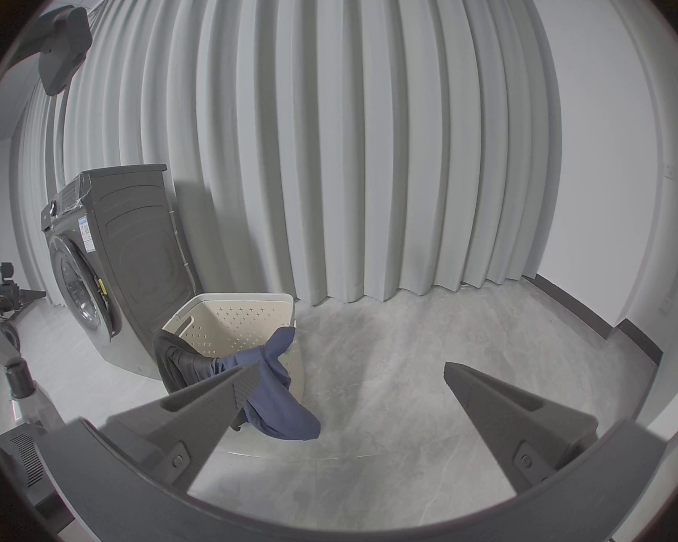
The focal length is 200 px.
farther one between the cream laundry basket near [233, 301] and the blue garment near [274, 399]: The cream laundry basket
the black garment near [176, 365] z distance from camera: 384 mm
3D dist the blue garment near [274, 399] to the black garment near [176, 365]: 269 mm
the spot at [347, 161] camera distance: 794 mm
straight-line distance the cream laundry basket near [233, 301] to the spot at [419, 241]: 905 mm
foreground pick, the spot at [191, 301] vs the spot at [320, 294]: The spot at [191, 301]
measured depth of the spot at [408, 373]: 689 mm
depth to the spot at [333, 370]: 732 mm
